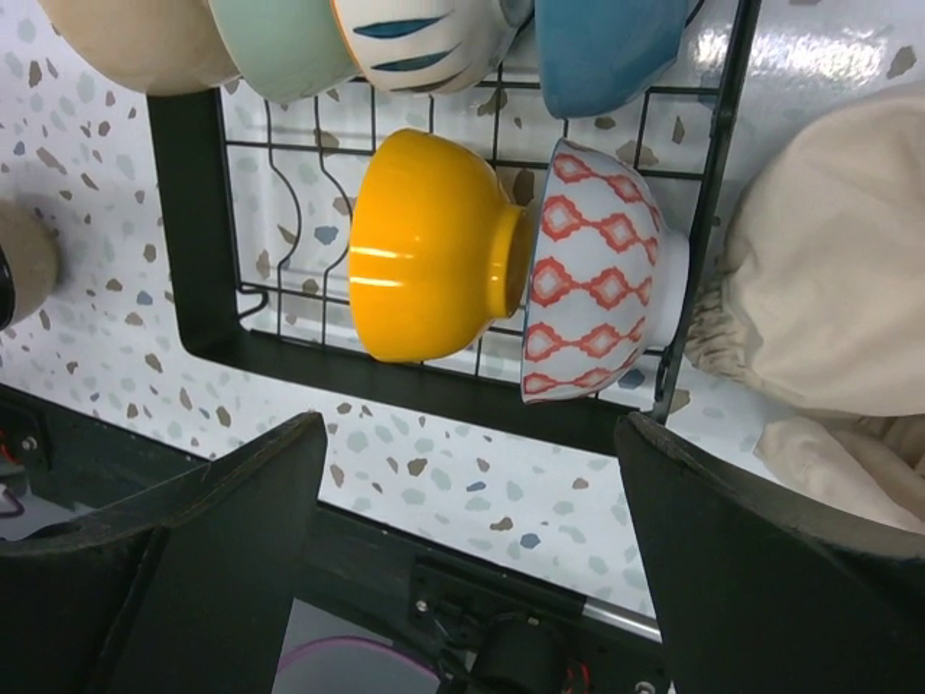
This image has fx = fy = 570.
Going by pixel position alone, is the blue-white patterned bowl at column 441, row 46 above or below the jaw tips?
Above
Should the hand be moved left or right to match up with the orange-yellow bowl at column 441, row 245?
Left
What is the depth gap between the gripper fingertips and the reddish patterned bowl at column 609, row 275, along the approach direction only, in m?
0.070 m
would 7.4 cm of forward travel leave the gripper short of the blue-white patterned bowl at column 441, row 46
Yes
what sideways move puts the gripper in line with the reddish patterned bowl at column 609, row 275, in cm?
Right by 4.9 cm
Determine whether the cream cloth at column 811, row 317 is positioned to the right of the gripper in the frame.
Yes
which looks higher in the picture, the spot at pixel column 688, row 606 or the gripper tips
The gripper tips
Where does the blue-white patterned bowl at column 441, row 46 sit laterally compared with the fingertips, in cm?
Left by 1.1 cm
